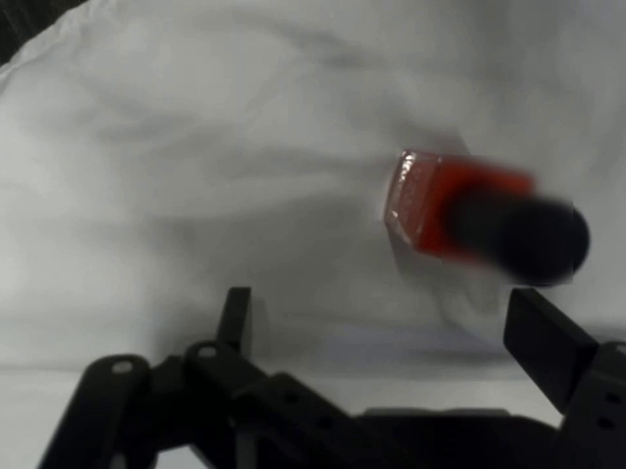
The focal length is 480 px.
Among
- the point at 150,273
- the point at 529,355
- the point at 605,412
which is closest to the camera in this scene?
the point at 605,412

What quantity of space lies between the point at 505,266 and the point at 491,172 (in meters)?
0.037

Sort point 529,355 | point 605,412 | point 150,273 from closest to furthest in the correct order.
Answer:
point 605,412 < point 529,355 < point 150,273

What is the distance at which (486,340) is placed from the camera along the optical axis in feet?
0.594

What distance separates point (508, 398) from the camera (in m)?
0.186

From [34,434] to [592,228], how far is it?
22.5cm

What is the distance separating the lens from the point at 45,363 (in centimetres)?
17.8

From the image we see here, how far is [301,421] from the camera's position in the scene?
84mm

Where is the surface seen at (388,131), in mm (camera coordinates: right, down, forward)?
(25, -35, 163)

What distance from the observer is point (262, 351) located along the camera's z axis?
7.08 inches

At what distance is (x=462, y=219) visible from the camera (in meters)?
0.114

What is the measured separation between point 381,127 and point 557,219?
0.081 meters

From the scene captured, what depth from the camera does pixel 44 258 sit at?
16.9cm

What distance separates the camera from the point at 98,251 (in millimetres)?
169

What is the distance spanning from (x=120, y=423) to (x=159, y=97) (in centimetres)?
10.8

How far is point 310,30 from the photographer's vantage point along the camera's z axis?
0.505ft

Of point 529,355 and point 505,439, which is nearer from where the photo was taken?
point 505,439

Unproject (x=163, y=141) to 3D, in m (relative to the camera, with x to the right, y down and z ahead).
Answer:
(-0.051, -0.032, 0.161)

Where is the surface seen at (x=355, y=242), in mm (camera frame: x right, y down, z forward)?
(15, 3, 171)

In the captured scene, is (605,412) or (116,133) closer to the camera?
(605,412)

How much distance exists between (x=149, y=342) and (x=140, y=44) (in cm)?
10.6

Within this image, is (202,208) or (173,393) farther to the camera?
(202,208)

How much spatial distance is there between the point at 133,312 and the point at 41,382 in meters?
0.048
